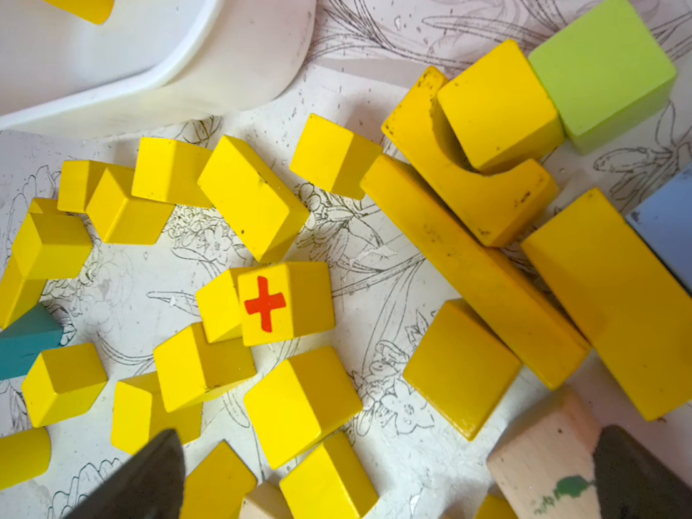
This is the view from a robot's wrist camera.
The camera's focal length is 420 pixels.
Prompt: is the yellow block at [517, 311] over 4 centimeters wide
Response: No

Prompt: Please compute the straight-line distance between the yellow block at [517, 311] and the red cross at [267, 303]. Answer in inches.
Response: About 4 inches

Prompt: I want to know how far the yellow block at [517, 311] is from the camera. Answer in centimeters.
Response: About 13 centimeters

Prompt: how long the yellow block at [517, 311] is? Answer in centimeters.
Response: About 9 centimeters

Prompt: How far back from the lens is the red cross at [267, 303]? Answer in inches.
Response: About 7 inches

